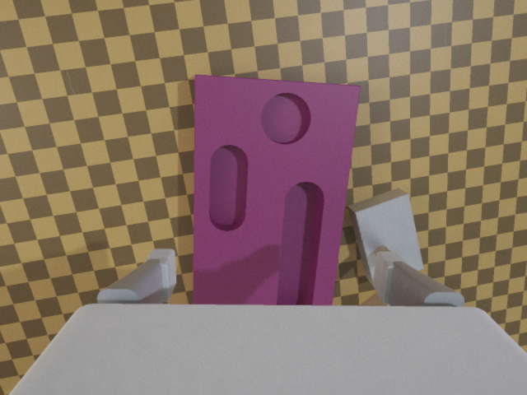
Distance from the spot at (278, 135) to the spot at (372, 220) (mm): 91
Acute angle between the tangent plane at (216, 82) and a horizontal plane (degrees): 0
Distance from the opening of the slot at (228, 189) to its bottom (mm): 11
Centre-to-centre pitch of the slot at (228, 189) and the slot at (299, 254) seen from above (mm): 68
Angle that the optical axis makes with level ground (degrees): 71
